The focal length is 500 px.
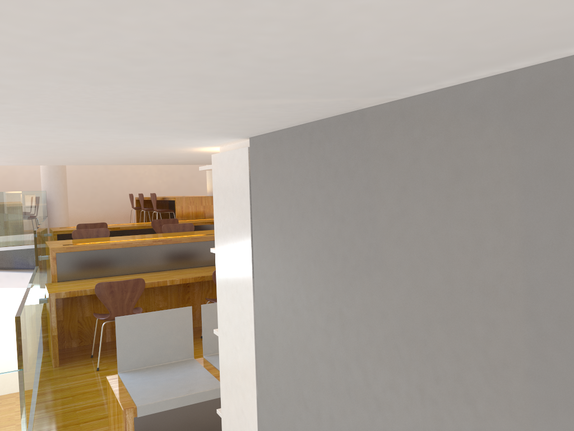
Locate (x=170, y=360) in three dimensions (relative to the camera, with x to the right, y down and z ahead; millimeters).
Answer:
(-711, 886, 3039)

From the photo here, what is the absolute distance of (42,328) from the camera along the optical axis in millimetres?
4427

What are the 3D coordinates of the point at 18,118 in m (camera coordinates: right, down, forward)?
(-0.58, -0.21, 1.07)

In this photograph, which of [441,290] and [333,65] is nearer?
[333,65]

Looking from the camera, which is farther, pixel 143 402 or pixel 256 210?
pixel 143 402

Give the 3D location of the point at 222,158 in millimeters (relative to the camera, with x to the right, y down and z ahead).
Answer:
(-235, -208, 1818)

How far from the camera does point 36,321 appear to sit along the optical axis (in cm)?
371

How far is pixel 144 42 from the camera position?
557 millimetres

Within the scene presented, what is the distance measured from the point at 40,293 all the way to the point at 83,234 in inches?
44.4

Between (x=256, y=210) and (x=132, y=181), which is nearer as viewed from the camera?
(x=256, y=210)

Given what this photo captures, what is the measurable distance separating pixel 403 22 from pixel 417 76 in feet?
0.90

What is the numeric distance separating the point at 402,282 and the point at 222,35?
64 centimetres

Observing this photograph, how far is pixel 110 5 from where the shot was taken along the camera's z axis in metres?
0.45

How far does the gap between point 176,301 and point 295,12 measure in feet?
15.6

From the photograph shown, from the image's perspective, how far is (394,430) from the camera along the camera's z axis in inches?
40.8

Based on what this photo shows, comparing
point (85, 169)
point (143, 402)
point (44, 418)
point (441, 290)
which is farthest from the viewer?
point (85, 169)

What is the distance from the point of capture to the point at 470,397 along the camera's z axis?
33.7 inches

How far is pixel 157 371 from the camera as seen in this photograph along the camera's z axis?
290 cm

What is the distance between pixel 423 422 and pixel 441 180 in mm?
468

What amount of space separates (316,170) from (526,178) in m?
0.59

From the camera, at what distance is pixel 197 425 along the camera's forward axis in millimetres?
3106

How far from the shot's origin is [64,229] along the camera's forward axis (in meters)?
6.76

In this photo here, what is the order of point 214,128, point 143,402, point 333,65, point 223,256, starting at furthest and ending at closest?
point 143,402 > point 223,256 > point 214,128 > point 333,65
